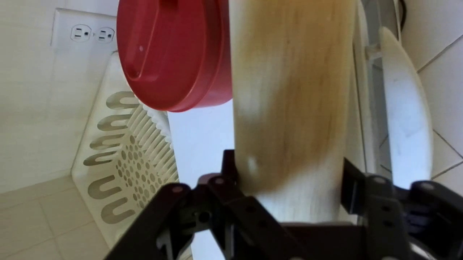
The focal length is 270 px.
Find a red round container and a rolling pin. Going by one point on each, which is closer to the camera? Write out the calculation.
Red round container: pixel (172, 31), depth ≈ 20.1 cm
Rolling pin: pixel (291, 34), depth ≈ 10.3 cm
Depths: 10.3 < 20.1
Closer: rolling pin
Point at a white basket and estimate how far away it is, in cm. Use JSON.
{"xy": [124, 166], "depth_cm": 78.4}
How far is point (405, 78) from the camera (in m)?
0.17
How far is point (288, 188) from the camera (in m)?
0.12
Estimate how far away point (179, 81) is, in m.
0.20
